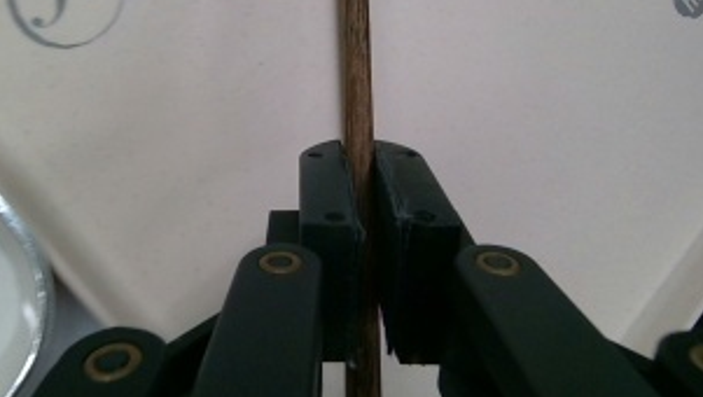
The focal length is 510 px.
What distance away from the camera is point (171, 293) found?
13.4cm

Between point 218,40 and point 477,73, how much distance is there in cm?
9.2

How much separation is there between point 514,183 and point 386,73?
61 mm

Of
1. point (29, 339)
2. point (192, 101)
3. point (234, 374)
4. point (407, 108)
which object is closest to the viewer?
point (234, 374)

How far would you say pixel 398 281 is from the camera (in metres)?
0.082

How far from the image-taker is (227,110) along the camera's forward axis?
0.144 m

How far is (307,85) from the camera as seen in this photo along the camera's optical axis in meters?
0.155

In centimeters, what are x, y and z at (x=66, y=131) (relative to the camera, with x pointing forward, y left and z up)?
(12.5, 7.4, 1.7)

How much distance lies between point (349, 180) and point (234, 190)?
2.41 inches

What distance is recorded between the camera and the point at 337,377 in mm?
143

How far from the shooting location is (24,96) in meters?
0.122

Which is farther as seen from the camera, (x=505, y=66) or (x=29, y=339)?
(x=505, y=66)

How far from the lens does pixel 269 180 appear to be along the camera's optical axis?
0.484ft

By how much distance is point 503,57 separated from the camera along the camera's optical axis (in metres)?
0.188

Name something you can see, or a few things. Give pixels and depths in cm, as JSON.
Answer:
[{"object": "tray", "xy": [533, 38], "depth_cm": 19.5}]

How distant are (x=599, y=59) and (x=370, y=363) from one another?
17.2 cm

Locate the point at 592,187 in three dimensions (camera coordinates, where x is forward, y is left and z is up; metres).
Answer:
(0.202, -0.091, 0.004)
